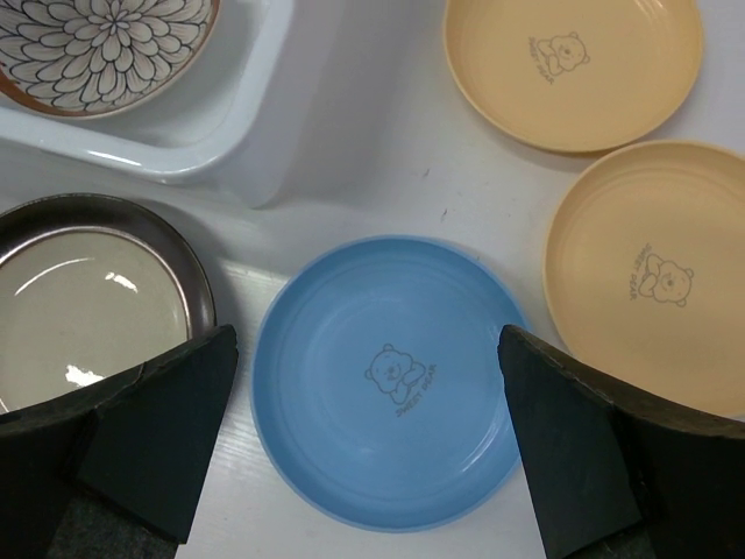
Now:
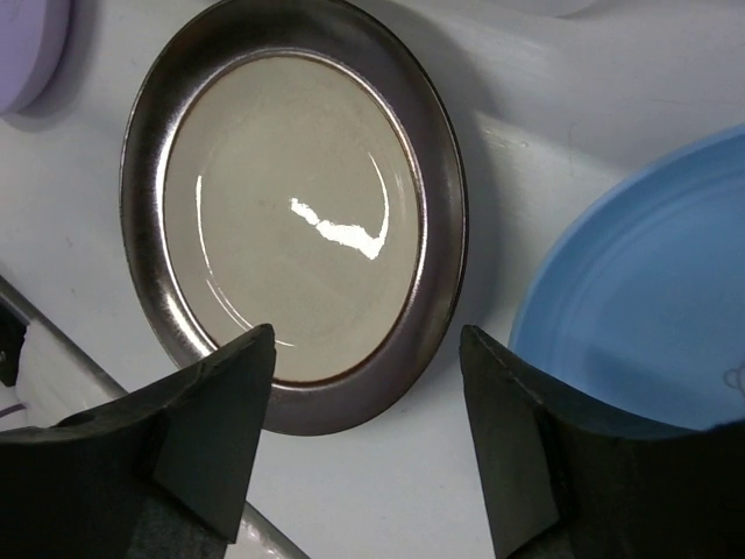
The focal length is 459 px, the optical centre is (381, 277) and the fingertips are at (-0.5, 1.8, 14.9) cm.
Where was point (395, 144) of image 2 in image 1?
[167, 281]
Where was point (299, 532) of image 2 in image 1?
out of view
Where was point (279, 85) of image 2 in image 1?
[79, 250]
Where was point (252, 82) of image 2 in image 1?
[56, 249]
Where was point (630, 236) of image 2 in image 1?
[304, 308]
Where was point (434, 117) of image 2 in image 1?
[191, 263]
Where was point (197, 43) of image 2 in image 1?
[7, 225]
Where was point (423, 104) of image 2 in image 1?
[184, 256]
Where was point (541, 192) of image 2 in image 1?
[258, 296]
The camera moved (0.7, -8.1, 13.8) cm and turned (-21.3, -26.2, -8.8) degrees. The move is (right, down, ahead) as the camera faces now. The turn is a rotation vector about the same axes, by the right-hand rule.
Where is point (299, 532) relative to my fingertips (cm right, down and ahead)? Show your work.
Match in image 1: out of view, so can't triangulate
Depth ≈ 30.0 cm
Right of the camera ≈ -5.4 cm
Down from the camera ≈ 16.9 cm
From the fingertips = (right, down, depth) - fingertips = (-5.4, 16.9, 30.0) - (-0.5, 1.8, 14.9) = (-4.9, 15.1, 15.1) cm
Would closing now pinch that exact spot? no
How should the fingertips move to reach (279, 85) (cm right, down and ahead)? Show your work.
Match in image 1: (79, 250)
Lens distortion: too large to triangulate
Depth ≈ 23.6 cm
Right of the camera = (x - centre x) · depth / focal length = (279 - 381) · 23.6 / 459 = -5.2 cm
Down from the camera = (y - centre y) · depth / focal length = (85 - 277) · 23.6 / 459 = -9.9 cm
From the fingertips = (right, down, depth) - fingertips = (-5.2, -9.9, 23.6) - (-0.5, 1.8, 14.9) = (-4.7, -11.7, 8.7) cm
Would closing now pinch that exact spot? no
